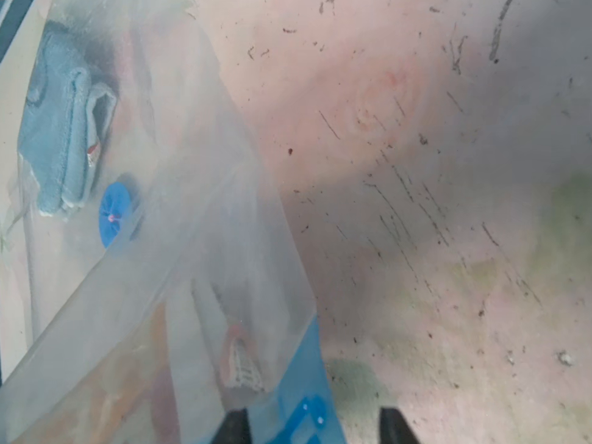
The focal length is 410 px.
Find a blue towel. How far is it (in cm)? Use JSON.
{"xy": [60, 139], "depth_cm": 36.7}
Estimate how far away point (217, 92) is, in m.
0.259
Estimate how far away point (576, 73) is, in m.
0.135
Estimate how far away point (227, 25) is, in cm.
25.5
